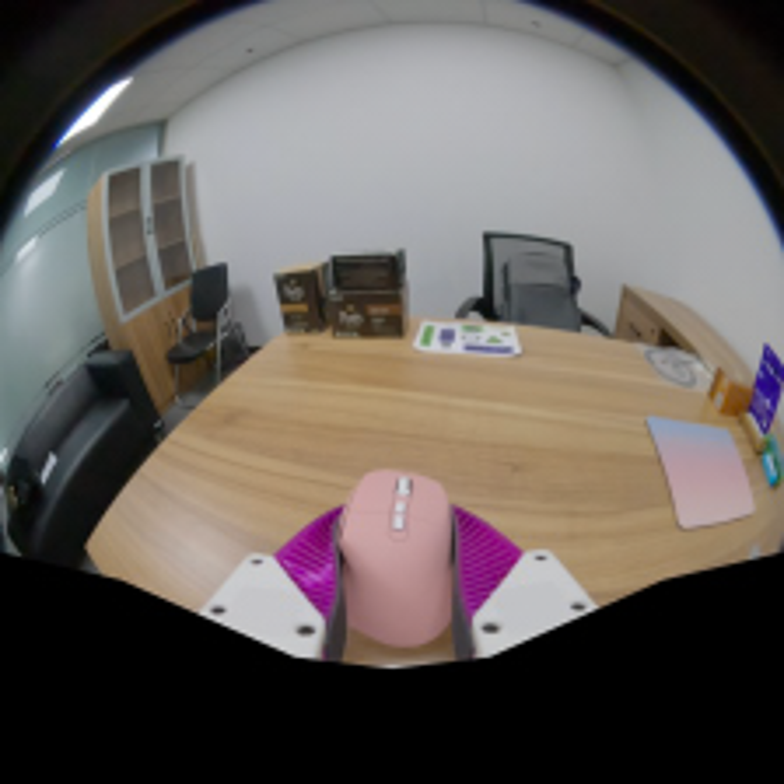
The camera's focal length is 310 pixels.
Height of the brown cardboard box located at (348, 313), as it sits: 3.5 inches
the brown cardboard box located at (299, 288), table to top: 5.6 inches
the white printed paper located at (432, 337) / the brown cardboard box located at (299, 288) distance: 11.7 inches
